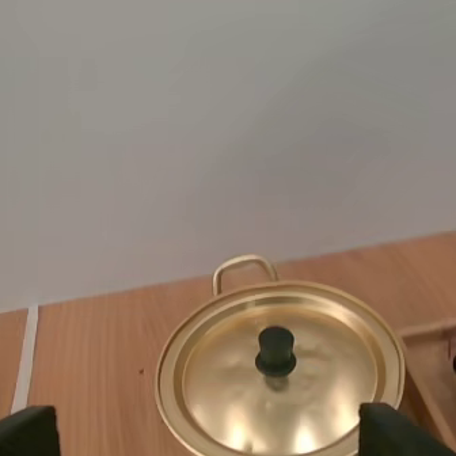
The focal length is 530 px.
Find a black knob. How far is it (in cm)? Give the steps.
Location: (276, 352)
Endpoints: (276, 326), (276, 377)
Apparent size = 377 − 326 = 51 px
Actual size ≈ 3.4 cm
Depth = focal length × actual size / apparent size = 530 × 3.4 / 51 = 35.3 cm
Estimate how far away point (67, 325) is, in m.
0.509
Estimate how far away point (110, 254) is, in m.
0.511
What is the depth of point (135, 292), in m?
0.539
